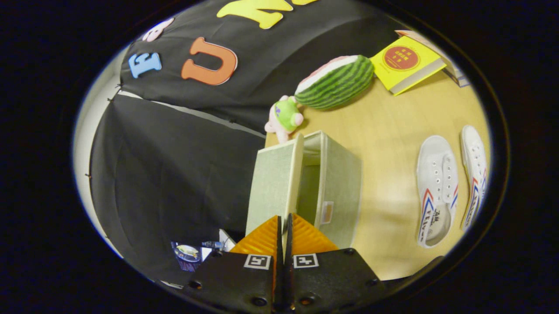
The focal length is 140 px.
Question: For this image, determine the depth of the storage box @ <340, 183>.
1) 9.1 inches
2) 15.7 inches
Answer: 1

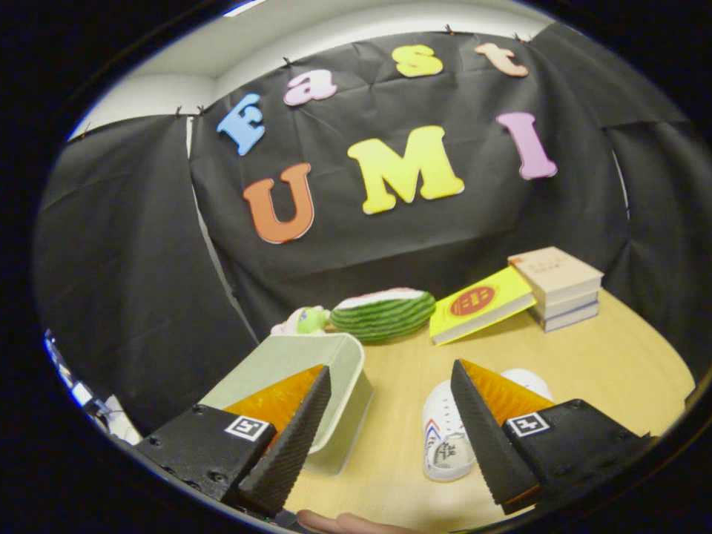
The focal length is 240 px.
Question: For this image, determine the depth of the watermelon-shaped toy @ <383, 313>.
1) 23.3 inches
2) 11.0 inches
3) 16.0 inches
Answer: 1

